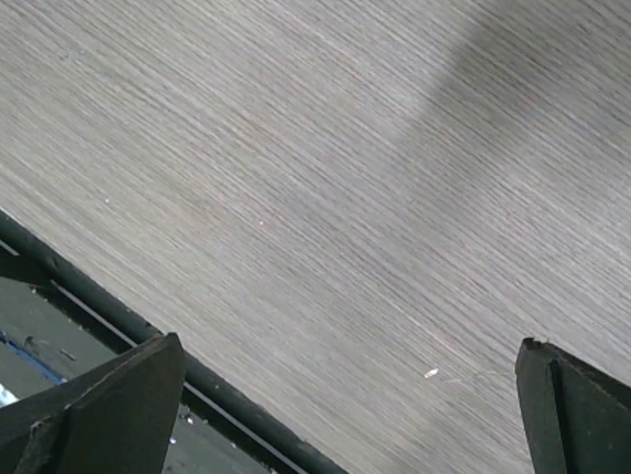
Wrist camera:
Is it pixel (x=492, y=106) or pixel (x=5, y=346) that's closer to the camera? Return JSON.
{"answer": "pixel (x=492, y=106)"}
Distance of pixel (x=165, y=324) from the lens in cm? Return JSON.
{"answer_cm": 35.3}
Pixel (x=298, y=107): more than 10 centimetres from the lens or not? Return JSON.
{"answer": true}
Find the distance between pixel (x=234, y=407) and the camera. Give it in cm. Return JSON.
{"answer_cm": 37.8}
